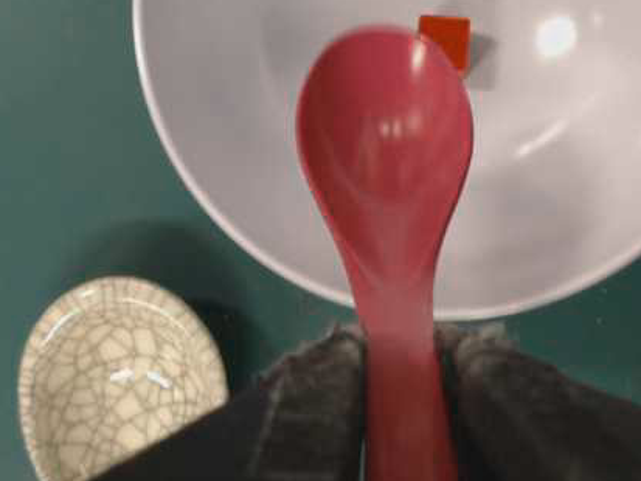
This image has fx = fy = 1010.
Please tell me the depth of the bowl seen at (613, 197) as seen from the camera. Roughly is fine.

0.26m

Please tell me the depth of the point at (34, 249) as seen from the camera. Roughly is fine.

0.32m

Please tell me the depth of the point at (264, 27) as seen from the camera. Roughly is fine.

0.29m

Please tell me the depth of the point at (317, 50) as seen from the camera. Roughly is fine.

0.30m

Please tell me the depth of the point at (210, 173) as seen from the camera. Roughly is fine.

0.26m

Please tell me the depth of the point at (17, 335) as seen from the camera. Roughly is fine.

0.32m

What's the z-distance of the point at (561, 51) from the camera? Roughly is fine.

0.30m

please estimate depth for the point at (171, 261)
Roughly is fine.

0.32m

